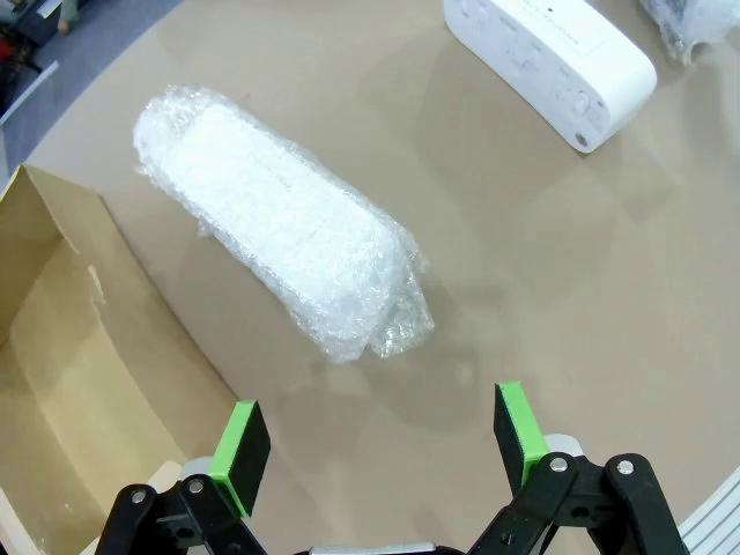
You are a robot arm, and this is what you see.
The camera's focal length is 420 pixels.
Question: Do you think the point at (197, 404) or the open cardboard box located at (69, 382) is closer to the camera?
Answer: The point at (197, 404)

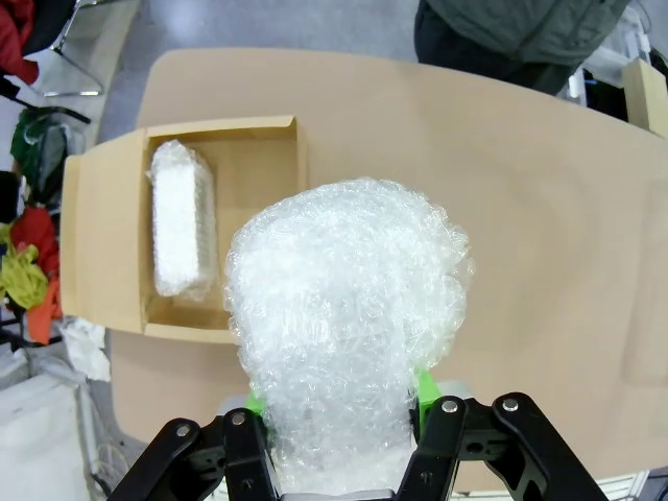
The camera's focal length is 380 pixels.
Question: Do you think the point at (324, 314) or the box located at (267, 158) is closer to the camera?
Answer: The point at (324, 314)

